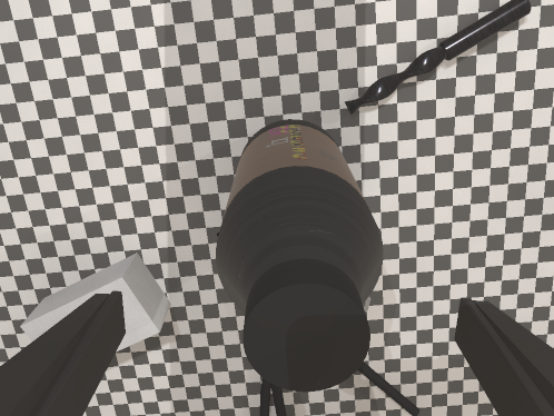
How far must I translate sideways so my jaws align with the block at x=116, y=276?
left by 8.2 centimeters

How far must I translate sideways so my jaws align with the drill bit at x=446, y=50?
right by 7.1 centimeters

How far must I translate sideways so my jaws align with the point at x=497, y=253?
right by 11.3 centimeters

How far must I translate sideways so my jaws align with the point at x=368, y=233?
right by 2.4 centimeters

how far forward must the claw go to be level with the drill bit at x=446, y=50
14.4 centimeters

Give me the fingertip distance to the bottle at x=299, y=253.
2.7 centimeters

